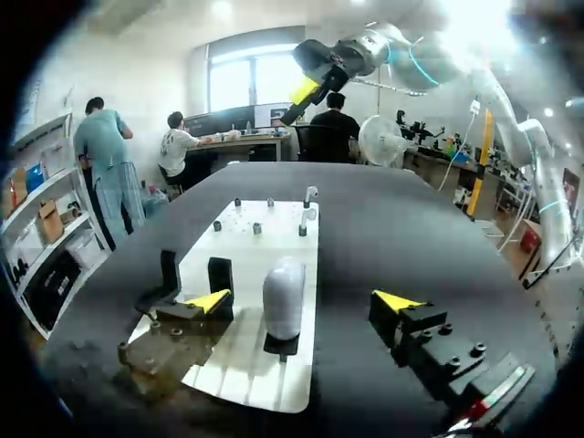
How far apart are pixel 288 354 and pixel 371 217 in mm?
257

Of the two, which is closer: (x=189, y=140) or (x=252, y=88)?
(x=189, y=140)

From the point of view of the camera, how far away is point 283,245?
0.746 ft

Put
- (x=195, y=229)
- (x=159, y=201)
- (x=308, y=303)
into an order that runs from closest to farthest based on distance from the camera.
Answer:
(x=308, y=303)
(x=195, y=229)
(x=159, y=201)

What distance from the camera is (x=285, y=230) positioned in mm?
256

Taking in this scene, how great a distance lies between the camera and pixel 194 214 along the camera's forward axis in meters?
0.31

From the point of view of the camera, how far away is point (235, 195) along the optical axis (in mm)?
387

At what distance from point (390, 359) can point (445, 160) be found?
5.640 ft

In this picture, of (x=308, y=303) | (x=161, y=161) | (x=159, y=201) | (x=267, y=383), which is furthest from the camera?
(x=161, y=161)

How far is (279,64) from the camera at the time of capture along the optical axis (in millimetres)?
2073

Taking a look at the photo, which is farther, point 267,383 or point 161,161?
point 161,161

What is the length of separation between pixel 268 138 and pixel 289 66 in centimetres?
134.8

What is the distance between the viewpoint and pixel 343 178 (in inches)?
19.20

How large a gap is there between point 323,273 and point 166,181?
2.47m

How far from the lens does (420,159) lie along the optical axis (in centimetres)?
130.8

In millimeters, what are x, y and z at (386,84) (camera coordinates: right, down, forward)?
(1231, -1988, 2016)

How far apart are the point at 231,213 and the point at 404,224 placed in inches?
11.15

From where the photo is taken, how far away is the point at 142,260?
0.648 ft

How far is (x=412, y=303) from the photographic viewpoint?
81mm

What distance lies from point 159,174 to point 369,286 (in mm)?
2831

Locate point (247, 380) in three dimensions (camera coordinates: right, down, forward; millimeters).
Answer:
(-35, 104, 91)

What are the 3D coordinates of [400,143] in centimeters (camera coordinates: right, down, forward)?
(56.4, -45.0, 91.6)
